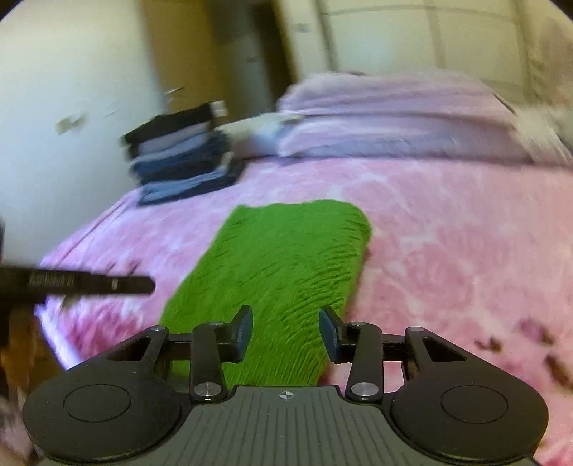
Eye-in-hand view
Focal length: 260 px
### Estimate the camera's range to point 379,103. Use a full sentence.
Point 379,103 is at a depth of 24.9 in.

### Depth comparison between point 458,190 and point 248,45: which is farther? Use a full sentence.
As for point 458,190 and point 248,45, the farther away is point 248,45.

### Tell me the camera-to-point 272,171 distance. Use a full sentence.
The camera sees point 272,171 at a depth of 30.3 in.

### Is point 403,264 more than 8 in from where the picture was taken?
yes

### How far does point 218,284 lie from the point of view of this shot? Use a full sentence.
In camera coordinates, point 218,284 has a depth of 10.8 in.

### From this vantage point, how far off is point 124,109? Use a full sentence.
The distance from the camera to point 124,109 is 57.1 in.

